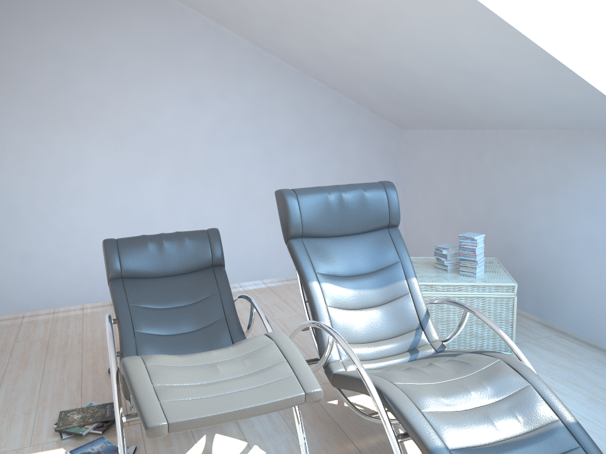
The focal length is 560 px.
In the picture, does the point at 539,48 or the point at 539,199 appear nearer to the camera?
the point at 539,48

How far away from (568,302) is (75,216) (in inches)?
163

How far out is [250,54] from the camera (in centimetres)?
530

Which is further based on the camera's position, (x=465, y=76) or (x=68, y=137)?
(x=68, y=137)

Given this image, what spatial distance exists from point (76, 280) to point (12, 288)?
0.52 m

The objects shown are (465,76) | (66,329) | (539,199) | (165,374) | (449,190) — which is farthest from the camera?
(449,190)

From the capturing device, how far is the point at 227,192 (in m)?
5.44

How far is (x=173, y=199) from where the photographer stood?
17.3 feet

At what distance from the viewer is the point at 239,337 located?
3.15m

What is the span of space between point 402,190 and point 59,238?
3517 mm

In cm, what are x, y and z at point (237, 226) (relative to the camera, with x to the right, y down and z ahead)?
(-65, -1, 552)

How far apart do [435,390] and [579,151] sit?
2.41 meters

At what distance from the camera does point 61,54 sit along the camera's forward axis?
15.5 ft

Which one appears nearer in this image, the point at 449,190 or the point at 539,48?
the point at 539,48

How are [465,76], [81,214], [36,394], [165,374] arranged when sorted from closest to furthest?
[165,374], [36,394], [465,76], [81,214]

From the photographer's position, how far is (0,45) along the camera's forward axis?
4555mm

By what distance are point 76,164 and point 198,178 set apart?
109 centimetres

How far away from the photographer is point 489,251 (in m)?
4.87

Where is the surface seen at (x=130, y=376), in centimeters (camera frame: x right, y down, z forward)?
(-65, 56, 209)

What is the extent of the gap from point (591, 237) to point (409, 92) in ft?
6.00

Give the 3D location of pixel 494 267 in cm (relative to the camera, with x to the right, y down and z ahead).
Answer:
(144, 30, 417)

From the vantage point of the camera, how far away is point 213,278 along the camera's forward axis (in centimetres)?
348

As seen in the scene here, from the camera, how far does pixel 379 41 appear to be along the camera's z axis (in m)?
3.86
